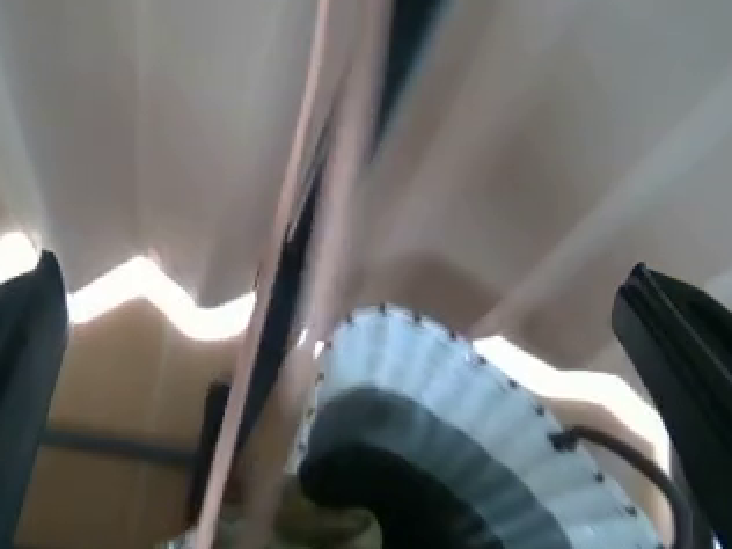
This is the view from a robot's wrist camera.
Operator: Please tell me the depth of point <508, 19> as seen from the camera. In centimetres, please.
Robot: roughly 58.6 centimetres
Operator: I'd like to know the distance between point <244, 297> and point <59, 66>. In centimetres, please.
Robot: roughly 49.1 centimetres
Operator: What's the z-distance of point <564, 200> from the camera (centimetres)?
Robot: roughly 79.9 centimetres
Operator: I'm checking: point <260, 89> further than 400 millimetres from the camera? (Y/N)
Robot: Y
